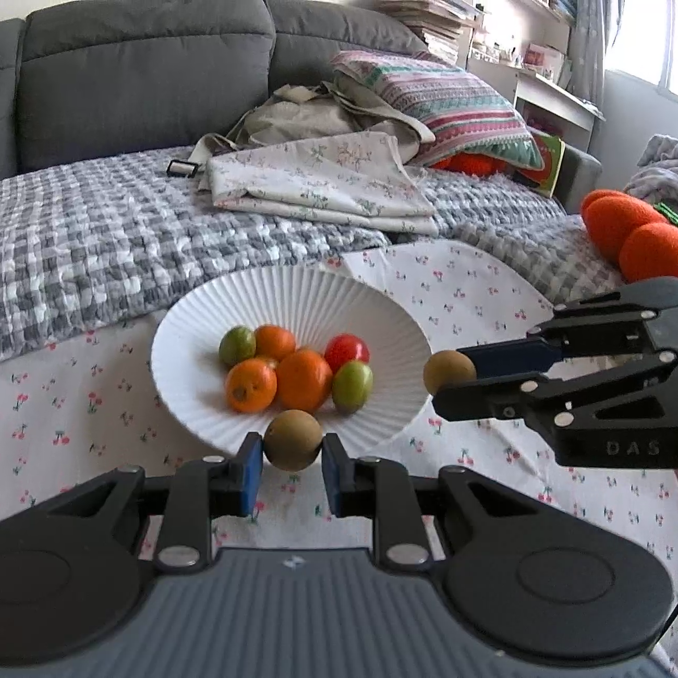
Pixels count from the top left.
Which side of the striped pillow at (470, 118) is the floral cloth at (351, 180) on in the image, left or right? left
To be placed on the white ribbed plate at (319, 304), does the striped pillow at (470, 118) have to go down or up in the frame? down
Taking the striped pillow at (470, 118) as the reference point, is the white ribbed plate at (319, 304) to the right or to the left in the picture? left
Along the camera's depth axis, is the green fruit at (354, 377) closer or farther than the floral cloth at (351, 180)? closer
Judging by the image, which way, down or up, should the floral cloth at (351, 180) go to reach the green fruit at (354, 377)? down
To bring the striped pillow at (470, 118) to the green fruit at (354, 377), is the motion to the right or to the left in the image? left
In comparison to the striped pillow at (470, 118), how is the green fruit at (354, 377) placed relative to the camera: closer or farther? closer
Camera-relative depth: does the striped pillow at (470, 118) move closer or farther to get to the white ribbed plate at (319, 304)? closer
